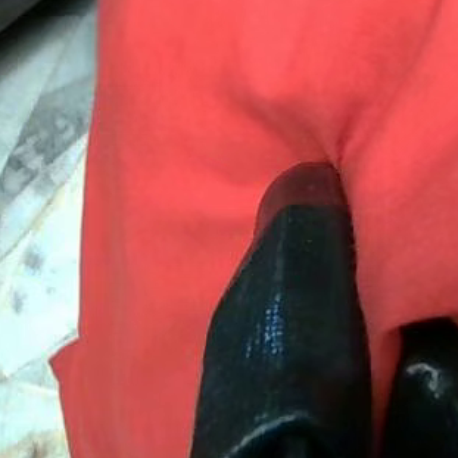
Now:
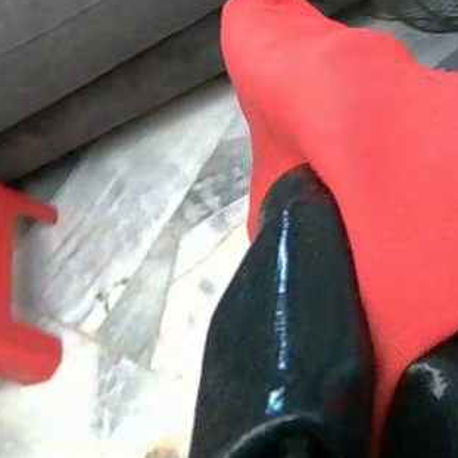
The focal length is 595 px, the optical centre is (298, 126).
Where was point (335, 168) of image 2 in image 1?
moved
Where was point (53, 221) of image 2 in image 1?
out of view
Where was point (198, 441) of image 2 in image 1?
on the gripper
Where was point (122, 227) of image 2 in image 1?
out of view
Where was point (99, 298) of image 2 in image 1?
out of view
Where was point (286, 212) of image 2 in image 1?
on the gripper
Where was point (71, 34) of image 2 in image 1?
out of view
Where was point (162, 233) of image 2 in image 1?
out of view
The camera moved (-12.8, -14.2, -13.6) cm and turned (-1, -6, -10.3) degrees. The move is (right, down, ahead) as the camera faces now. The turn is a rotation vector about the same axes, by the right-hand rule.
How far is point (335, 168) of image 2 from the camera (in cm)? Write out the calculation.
Same point in image 1: it moved, so can't triangulate
Depth: about 7.0 cm
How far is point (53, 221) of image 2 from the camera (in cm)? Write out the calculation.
Same point in image 1: out of view, so can't triangulate
Depth: about 107.7 cm
